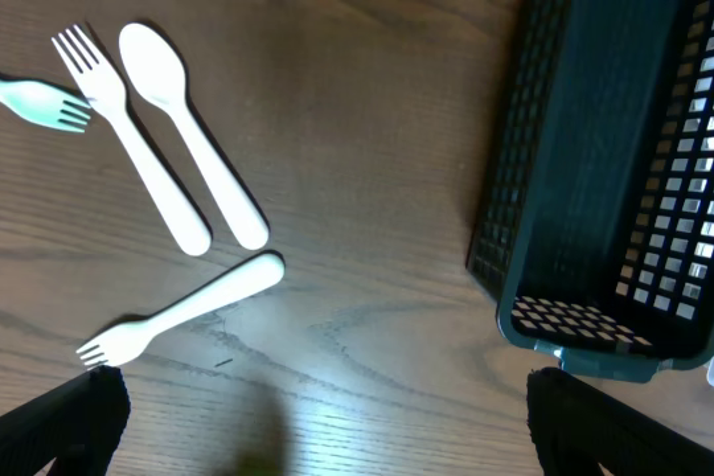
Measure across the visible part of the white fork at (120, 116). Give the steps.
True size: about 16.5 cm
Edge pixels: (66, 30), (205, 250)
Apparent size = sqrt((205 - 66)^2 + (250 - 30)^2) = 260 px
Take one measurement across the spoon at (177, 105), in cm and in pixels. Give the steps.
True size: about 16.3 cm
Edge pixels: (127, 25), (263, 243)
Apparent size = sqrt((263 - 127)^2 + (243 - 25)^2) = 257 px
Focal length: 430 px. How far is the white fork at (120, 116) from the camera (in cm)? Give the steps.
Distance = focal length * true size / apparent size = 430 * 16.5 / 260 = 27.3 cm
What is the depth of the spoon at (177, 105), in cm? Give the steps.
Distance = focal length * true size / apparent size = 430 * 16.3 / 257 = 27.3 cm
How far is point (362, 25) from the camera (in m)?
0.280
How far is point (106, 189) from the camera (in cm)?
28.8
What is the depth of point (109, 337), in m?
0.299
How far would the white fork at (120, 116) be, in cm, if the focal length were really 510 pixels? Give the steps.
Distance = focal length * true size / apparent size = 510 * 16.5 / 260 = 32.4 cm
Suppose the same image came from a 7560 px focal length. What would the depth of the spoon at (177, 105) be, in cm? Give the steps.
Distance = focal length * true size / apparent size = 7560 * 16.3 / 257 = 479.5 cm
